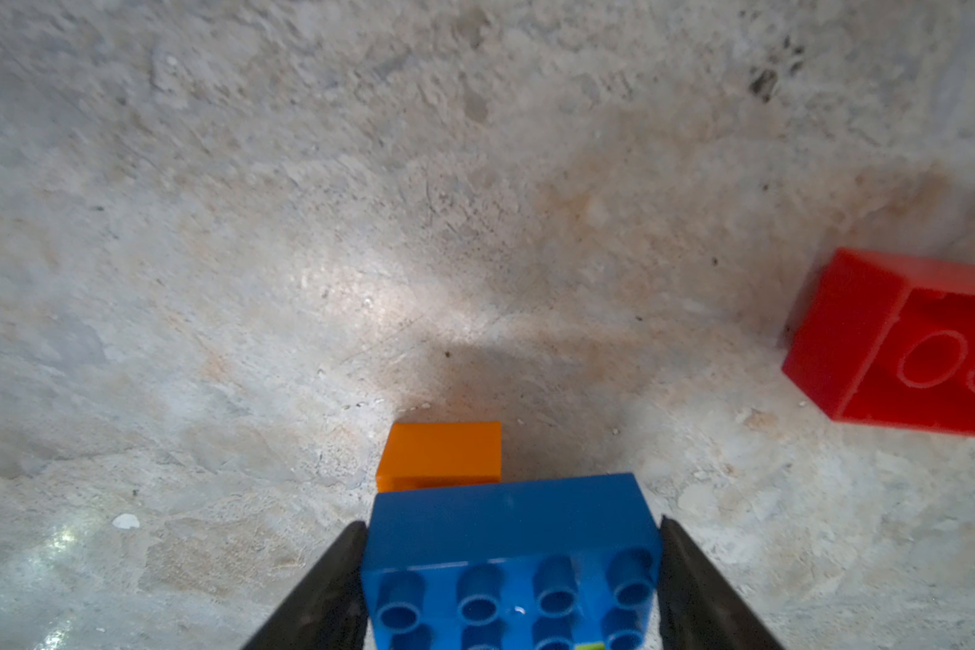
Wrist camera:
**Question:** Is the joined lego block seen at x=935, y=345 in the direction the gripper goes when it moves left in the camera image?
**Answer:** No.

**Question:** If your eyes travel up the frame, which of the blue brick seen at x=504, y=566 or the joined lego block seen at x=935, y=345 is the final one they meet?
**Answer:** The joined lego block.

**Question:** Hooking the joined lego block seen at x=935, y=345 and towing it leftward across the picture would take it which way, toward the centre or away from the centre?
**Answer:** Toward the centre.

